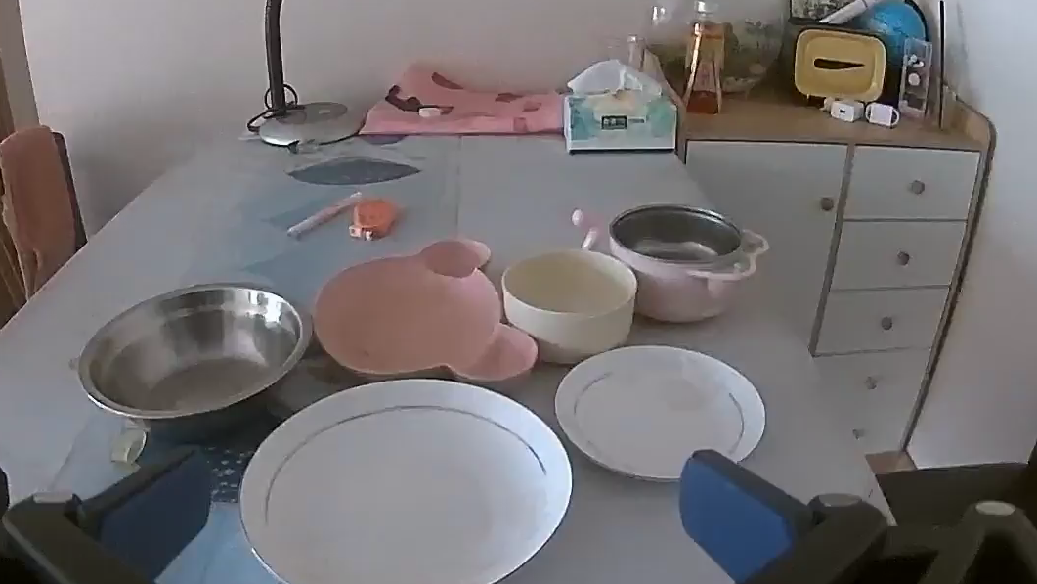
In the real world, how wide is the tissue box? [centimetres] Roughly is fine.
=> 9 cm
Tell me how far into the scene the steel bowl at 183,362 sits, measured from the camera. [centimetres] Roughly is fine.
=> 59 cm
